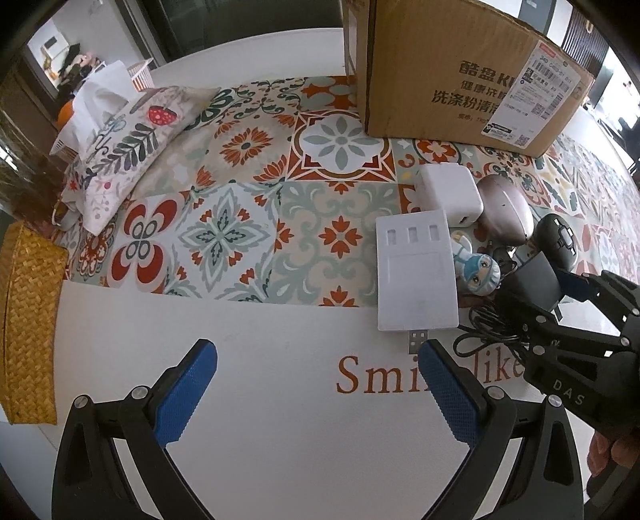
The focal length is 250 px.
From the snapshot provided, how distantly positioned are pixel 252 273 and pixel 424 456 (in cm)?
17.8

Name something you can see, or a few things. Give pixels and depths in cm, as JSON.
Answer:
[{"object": "patterned tile-print cloth", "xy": [224, 208], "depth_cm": 18.8}]

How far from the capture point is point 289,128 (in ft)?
0.694

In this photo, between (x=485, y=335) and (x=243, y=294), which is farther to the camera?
(x=243, y=294)

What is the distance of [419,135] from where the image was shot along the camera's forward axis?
18.9 cm

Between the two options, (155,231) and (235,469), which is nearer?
(235,469)

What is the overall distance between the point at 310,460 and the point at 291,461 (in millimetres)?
13

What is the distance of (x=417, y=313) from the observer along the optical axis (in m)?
0.130

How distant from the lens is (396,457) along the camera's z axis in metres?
0.123

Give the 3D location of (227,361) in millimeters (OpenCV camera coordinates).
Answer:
(-61, 61, 152)

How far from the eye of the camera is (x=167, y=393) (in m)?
0.066

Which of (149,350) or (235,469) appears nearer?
(235,469)

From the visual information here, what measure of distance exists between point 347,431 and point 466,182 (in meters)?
0.189

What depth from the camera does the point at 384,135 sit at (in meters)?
0.193

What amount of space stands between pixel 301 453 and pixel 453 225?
0.191 m

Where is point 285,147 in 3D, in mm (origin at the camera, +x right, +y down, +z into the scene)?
(-29, -113, 201)

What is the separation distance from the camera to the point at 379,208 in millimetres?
176

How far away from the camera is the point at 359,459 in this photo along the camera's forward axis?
125mm
